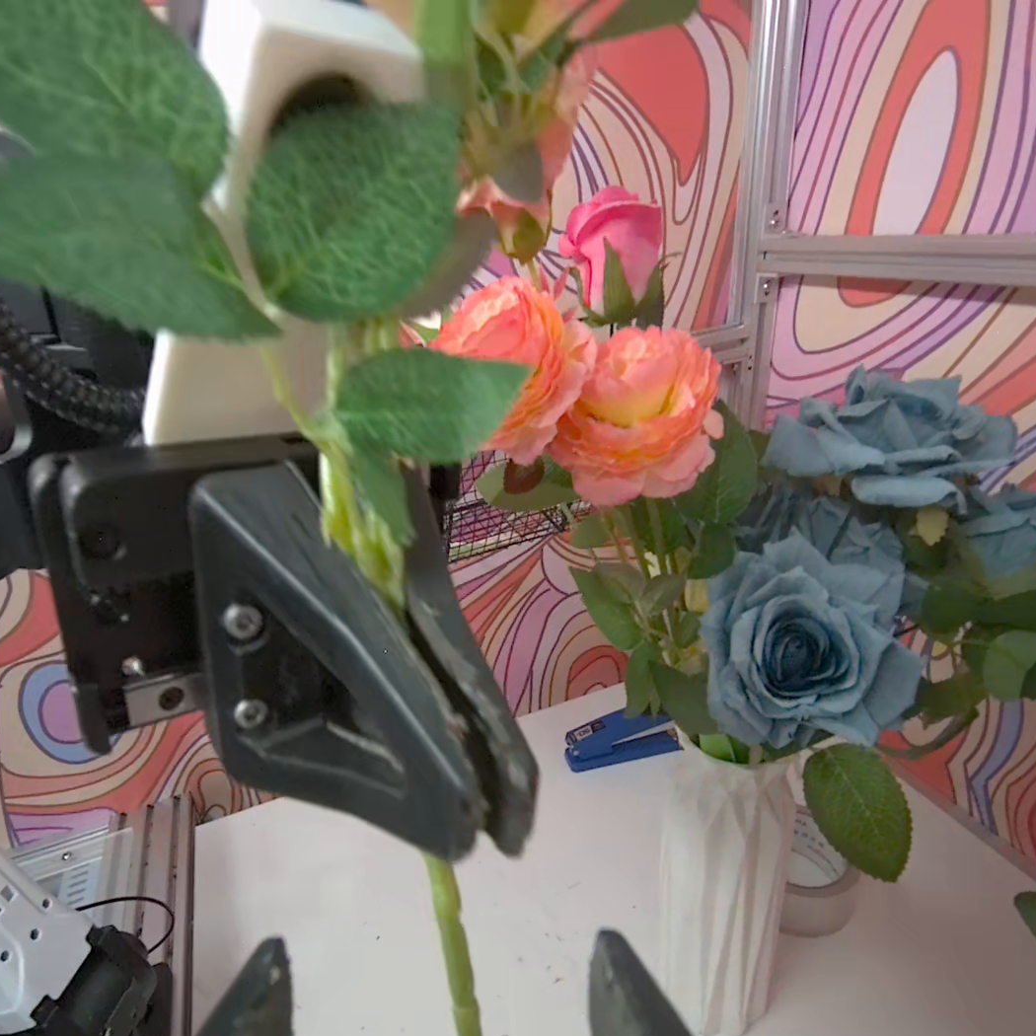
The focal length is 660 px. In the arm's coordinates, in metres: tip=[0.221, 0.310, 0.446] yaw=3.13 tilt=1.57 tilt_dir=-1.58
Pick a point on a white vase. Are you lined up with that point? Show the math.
White vase: pixel (724, 881)
Where the gripper would land if lowered vertically: below the image
Offset right in the image ≈ 0.160 m
Offset up in the image ≈ 0.247 m
Image right, in the arm's axes = (cos(yaw), sin(yaw)) = (cos(3.13), sin(3.13)) = (-1.000, 0.012)
Image up, in the arm's axes = (-sin(yaw), cos(yaw)) = (-0.012, -1.000)
Move = offset right * image right + offset up * image up = 0.160 * (-1.000, 0.012) + 0.247 * (-0.012, -1.000) = (-0.163, -0.245) m
Goal = tip + move = (0.221, 0.310) + (-0.163, -0.245) = (0.058, 0.065) m
Length of the move = sqrt((-0.163)^2 + (-0.245)^2) = 0.294 m
Lined up (within 0.02 m)? 0.294 >= 0.02, so no
